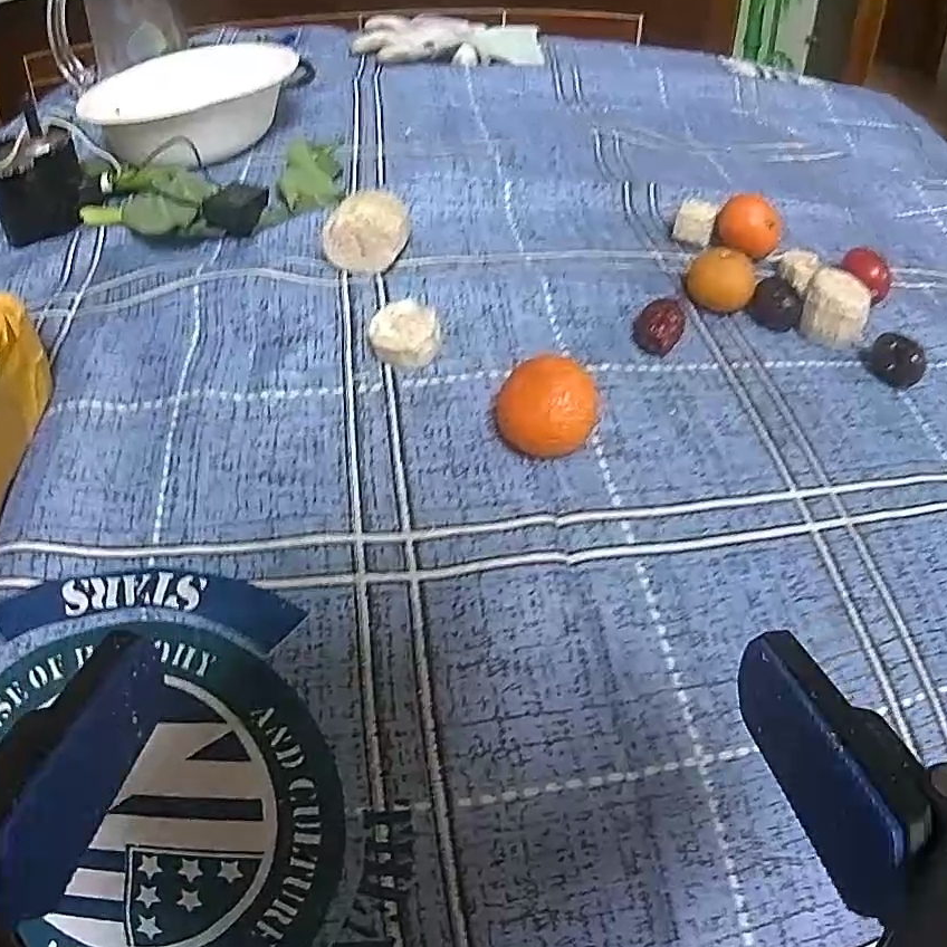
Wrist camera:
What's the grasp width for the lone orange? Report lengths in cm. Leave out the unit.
3.5
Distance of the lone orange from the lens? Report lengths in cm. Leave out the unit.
22.5
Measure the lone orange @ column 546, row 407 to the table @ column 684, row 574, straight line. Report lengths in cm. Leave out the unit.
7.0
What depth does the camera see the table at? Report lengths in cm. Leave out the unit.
20.7
